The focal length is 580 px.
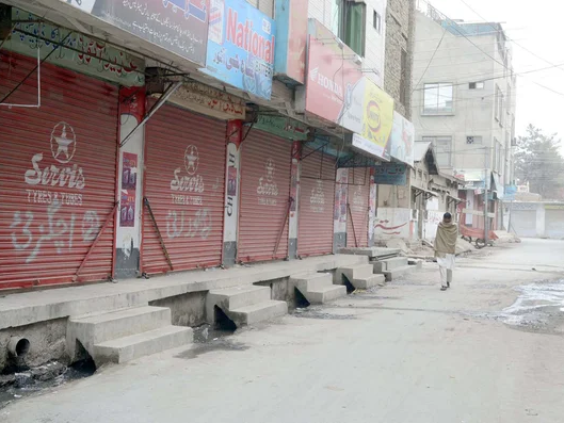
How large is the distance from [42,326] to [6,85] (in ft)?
8.95

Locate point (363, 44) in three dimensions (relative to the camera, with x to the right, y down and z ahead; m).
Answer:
(2.32, -4.79, 16.75)

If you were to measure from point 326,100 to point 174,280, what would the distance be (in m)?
4.99

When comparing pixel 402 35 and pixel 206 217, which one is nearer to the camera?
pixel 206 217

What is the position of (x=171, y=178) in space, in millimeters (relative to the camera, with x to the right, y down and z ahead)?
(-1822, -543, 9564)

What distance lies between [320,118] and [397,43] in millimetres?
10596

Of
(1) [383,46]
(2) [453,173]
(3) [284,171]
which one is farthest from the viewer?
(2) [453,173]

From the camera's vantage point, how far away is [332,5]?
14.8m

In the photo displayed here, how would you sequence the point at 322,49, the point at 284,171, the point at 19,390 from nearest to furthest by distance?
the point at 19,390 < the point at 322,49 < the point at 284,171

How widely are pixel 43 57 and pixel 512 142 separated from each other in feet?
187

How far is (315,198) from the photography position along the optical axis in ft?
50.7

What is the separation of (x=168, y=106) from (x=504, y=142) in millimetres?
48759

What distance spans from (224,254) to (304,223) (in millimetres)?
4084

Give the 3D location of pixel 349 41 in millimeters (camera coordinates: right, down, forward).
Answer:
(1878, -4773, 16379)

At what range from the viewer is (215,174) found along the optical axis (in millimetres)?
10824

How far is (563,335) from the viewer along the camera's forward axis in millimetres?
8502

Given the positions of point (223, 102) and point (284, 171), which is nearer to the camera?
point (223, 102)

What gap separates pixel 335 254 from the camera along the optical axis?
16623 millimetres

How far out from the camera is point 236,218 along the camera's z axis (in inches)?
458

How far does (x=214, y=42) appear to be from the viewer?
8.29m

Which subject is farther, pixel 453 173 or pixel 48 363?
pixel 453 173

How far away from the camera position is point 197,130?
33.4 feet

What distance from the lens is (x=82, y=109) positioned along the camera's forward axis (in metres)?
7.66
